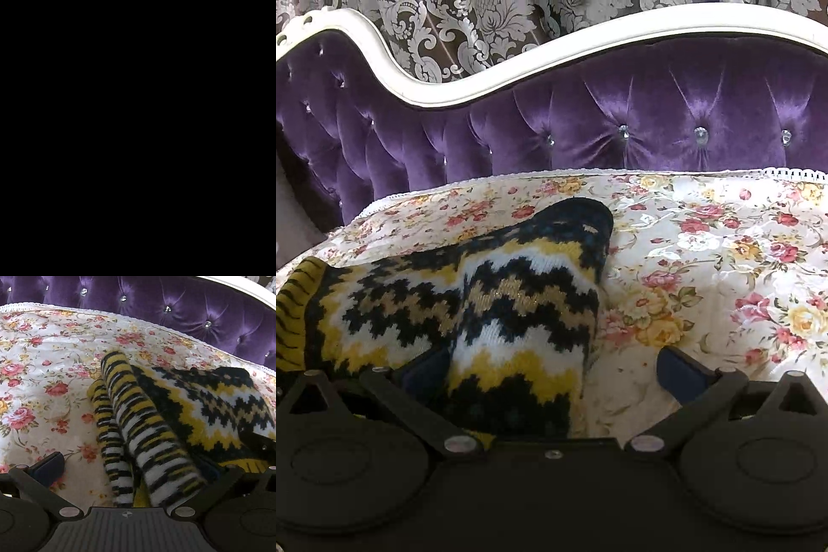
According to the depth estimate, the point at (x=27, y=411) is 162 mm from the camera.
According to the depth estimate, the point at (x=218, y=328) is 369 mm from the camera.
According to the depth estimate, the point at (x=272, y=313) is 339 mm from the camera.
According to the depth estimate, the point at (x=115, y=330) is 324 mm from the camera.
